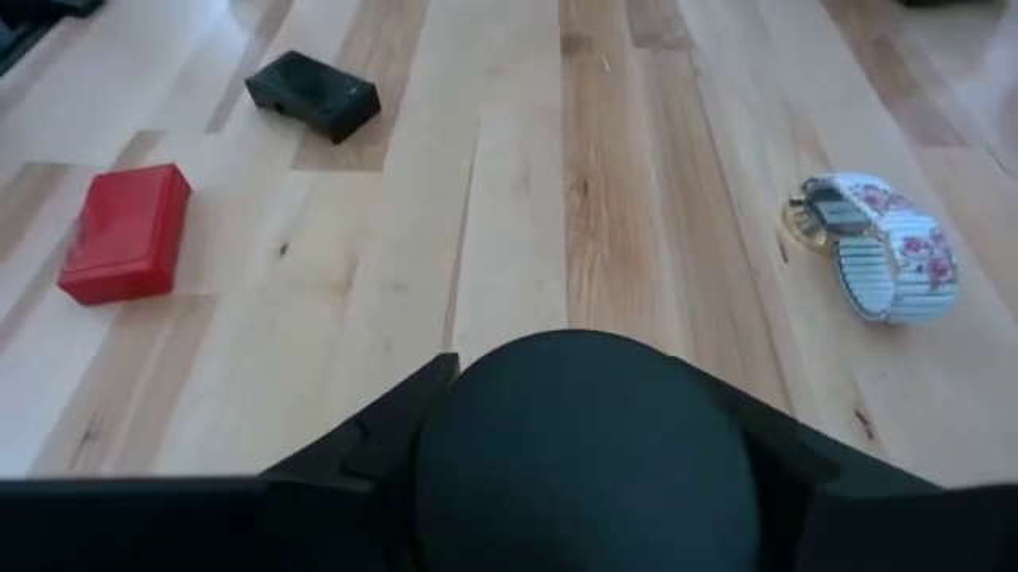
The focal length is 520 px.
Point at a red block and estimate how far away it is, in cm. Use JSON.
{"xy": [124, 247], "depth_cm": 20.1}
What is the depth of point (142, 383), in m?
0.185
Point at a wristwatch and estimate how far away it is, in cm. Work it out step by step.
Pixel: (853, 221)
Endpoints: (819, 175), (937, 315)
Apparent size = sqrt((937 - 819)^2 + (315 - 175)^2) = 183 px
Physical size: about 7.1 cm
Distance from the camera = focal length * physical size / apparent size = 520 * 7.1 / 183 = 20.2 cm
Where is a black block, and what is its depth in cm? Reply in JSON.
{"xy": [298, 86], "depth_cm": 26.3}
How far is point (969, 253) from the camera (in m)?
0.221
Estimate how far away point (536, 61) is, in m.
0.302
